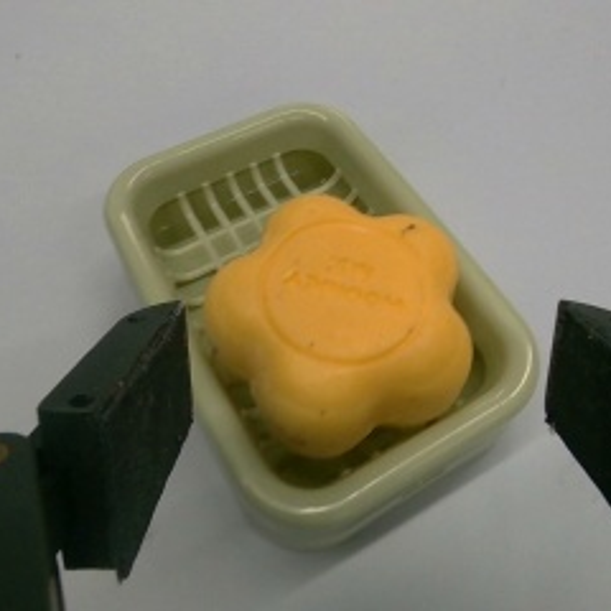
Give your best guess for how wide the orange flower-shaped soap bar is. Round it.
~0.06 m
What's the distance to the soap dish from the camera position? Round it.
~0.18 m
What is the distance between the camera and the orange flower-shaped soap bar? Round it.
~0.12 m
